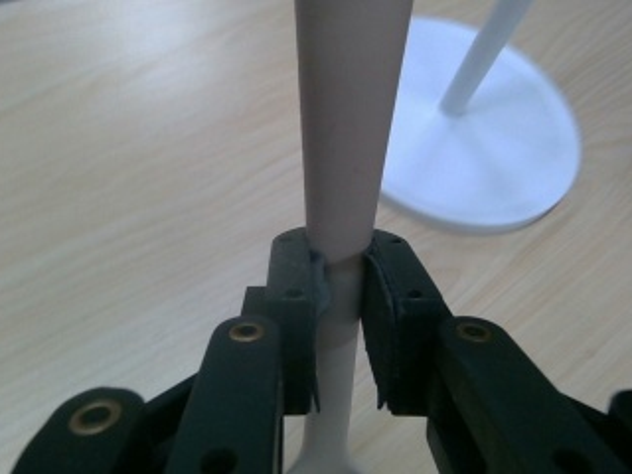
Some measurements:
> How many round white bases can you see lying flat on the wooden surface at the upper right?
Just one.
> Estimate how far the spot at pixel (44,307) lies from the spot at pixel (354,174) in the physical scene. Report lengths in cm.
approx. 21.9 cm
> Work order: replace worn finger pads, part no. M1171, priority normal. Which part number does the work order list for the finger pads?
The work order lists part number M1171.
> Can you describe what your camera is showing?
Black gripper fingers are closed around a pale upright pole, with a round white base and its thin post behind it on a light wood-grain surface.
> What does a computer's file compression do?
It makes files take up less storage space by encoding their data more efficiently.
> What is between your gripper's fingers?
A pale pole is between my gripper's fingers.
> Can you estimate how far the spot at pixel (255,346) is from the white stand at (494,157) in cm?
approx. 30.2 cm
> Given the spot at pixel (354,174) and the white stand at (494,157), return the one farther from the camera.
the white stand at (494,157)
